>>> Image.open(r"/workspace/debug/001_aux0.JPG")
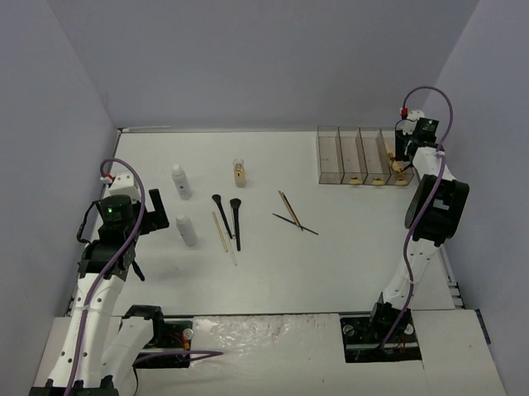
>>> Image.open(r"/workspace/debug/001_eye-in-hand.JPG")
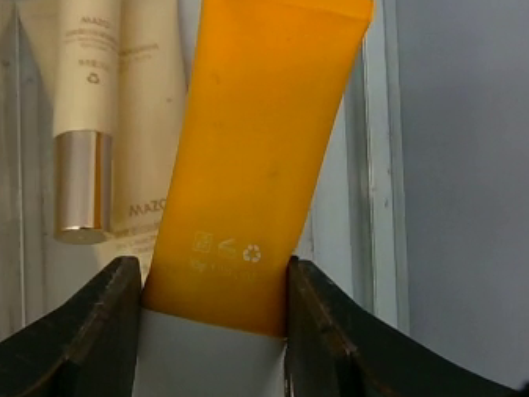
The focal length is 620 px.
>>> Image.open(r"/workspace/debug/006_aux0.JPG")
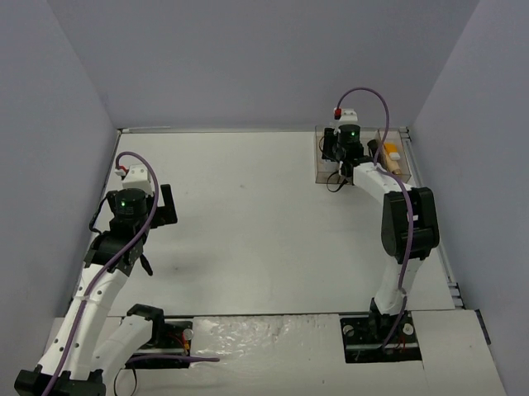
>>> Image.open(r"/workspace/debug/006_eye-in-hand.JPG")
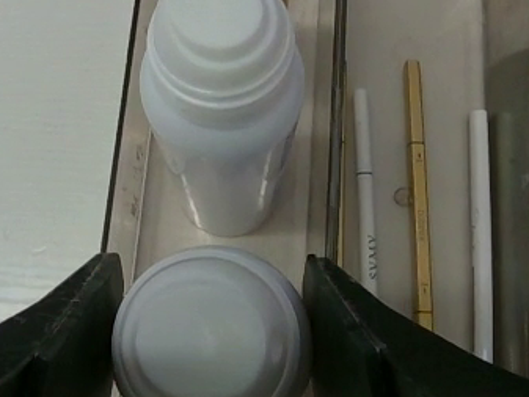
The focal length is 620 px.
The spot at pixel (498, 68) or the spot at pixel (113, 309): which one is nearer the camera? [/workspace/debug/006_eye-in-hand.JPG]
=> spot at pixel (113, 309)
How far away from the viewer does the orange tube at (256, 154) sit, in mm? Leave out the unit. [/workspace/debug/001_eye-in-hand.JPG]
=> 132
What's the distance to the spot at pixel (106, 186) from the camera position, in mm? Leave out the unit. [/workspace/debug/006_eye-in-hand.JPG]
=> 277
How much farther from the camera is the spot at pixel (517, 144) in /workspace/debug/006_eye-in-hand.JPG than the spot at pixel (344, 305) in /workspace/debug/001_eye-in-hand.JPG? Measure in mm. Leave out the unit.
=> 159
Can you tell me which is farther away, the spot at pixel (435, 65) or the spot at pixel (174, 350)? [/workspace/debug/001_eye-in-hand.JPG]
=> spot at pixel (435, 65)
